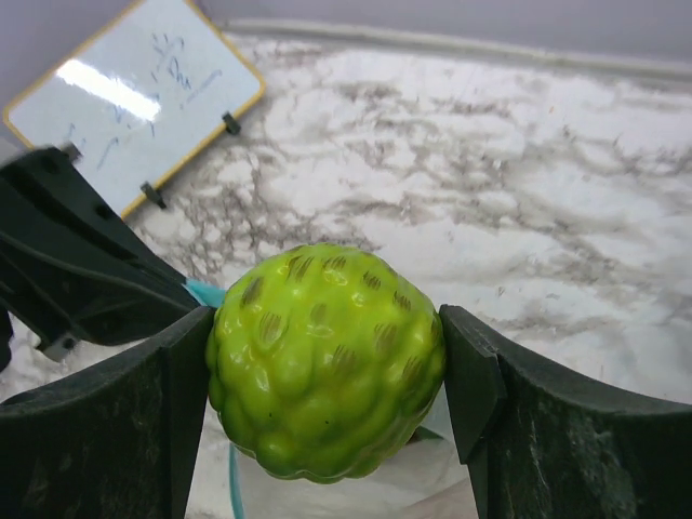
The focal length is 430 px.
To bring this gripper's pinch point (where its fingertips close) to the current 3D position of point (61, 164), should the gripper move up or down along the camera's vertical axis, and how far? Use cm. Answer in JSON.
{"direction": "up", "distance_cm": 6.8}

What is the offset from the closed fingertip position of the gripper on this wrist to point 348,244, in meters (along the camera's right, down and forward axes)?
(0.008, -0.037, 0.336)

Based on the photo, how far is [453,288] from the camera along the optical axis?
42.8 centimetres

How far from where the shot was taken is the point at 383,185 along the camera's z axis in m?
0.506

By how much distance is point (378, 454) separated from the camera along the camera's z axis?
124 mm

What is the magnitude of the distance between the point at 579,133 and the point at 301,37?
450 millimetres

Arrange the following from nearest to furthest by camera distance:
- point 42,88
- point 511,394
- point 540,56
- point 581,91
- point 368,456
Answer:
point 511,394
point 368,456
point 581,91
point 540,56
point 42,88

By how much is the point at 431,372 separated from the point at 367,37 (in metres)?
0.627

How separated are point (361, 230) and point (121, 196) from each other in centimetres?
34.0

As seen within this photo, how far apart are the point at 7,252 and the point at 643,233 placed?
48.2cm

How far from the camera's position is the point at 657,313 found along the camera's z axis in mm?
365

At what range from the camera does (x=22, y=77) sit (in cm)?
58.6

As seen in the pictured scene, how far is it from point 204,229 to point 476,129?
0.363 metres

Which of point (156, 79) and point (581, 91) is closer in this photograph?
point (581, 91)

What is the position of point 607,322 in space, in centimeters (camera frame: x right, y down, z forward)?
(22.9, 5.4, 37.3)

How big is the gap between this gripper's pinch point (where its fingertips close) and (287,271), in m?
0.025

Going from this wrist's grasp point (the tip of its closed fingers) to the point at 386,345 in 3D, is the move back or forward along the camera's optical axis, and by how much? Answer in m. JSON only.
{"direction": "back", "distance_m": 0.031}

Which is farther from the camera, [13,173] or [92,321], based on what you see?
[92,321]

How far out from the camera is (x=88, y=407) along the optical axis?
2.75 inches

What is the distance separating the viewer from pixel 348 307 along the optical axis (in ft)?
0.400

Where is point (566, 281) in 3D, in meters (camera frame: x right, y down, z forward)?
(0.205, 0.019, 0.398)

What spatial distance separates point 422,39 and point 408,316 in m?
0.580

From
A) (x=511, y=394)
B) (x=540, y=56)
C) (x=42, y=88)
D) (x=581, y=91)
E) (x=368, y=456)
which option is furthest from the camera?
(x=42, y=88)

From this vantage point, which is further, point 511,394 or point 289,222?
point 289,222

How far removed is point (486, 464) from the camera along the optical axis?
3.92 inches

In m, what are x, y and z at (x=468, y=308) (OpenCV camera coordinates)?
(0.118, 0.046, 0.415)

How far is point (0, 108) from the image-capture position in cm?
57.7
